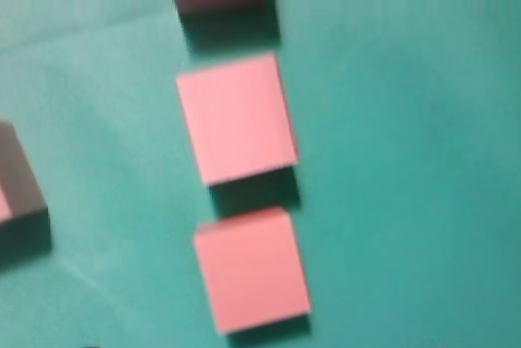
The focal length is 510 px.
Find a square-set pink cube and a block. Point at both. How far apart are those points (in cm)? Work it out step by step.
Square-set pink cube: at (236, 109), depth ≈ 14.9 cm
Block: at (247, 253), depth ≈ 15.5 cm
Offset across the image ≈ 4.2 cm
Depth offset = 15.5 − 14.9 = 0.6 cm
Straight-line distance = √(offset across the image² + depth offset²) = √(4.2² + 0.6²) = 4.2 cm
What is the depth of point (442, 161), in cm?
18.5
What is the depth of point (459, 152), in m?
0.18
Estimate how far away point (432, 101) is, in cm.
18.1
